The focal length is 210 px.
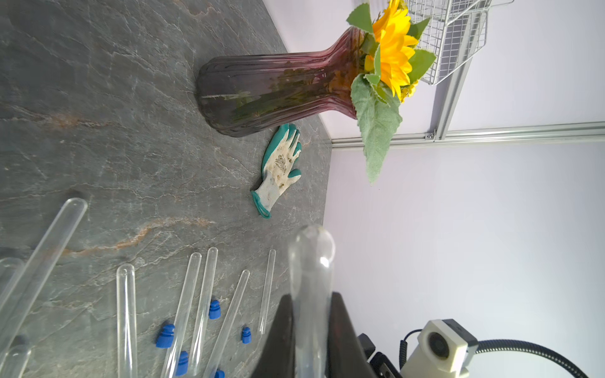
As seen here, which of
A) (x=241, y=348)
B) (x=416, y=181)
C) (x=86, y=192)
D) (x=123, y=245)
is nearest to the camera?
(x=86, y=192)

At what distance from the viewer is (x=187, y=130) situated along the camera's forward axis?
10.57 inches

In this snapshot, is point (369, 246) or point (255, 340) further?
point (369, 246)

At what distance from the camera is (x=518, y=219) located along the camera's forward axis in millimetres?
624

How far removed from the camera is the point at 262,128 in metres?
0.298

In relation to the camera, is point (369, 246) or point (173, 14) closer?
point (173, 14)

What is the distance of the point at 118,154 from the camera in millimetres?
203

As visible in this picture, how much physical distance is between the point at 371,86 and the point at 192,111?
224 mm

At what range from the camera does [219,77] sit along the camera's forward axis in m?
0.263

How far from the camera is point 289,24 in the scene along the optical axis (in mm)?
477

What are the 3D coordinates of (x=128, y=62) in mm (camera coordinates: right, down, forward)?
(-174, -114, 208)

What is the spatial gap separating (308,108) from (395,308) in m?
0.667

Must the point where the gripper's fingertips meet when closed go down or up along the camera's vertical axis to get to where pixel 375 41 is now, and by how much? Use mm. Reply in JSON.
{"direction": "up", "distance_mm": 158}

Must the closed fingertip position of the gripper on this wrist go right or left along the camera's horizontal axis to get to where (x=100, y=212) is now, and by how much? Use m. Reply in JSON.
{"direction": "left", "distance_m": 0.185}

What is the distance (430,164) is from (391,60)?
68.8 cm

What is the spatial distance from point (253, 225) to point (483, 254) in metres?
0.679

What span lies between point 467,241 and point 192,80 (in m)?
0.800

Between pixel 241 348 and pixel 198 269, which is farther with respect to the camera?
pixel 241 348

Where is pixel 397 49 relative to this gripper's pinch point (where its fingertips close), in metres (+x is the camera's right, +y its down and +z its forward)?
(0.074, -0.153, 0.075)

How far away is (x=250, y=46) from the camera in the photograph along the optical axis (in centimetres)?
37.6

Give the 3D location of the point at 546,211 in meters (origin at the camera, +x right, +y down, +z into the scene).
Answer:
(0.694, 0.068, 0.608)

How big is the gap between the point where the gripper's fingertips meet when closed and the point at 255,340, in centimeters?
40.2

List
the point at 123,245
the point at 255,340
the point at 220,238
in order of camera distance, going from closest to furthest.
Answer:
1. the point at 123,245
2. the point at 220,238
3. the point at 255,340

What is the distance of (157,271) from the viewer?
0.781 feet

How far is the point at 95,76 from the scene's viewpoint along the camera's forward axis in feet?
0.611

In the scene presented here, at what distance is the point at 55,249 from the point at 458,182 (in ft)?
2.912

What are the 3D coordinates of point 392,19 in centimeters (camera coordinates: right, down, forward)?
(6.8, -12.3, 16.6)
